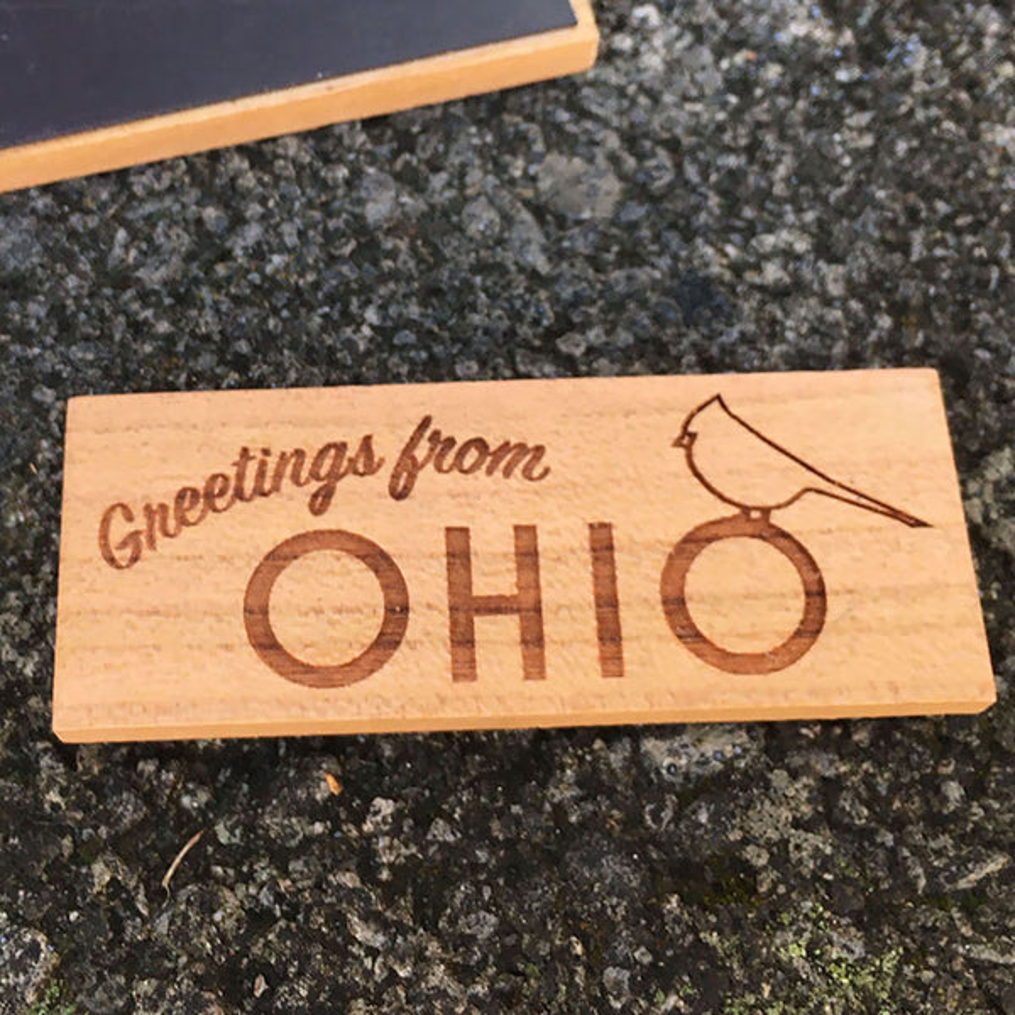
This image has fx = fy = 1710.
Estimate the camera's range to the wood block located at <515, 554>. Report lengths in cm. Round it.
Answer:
It's about 14 cm away.
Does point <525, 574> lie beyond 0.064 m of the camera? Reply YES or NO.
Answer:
YES
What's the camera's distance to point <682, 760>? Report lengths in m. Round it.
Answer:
Estimated at 0.15 m.
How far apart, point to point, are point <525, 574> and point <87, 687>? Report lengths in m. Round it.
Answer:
roughly 0.04 m
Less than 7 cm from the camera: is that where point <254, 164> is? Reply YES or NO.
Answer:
NO
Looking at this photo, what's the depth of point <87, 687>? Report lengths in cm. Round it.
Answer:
I'd say 14 cm.
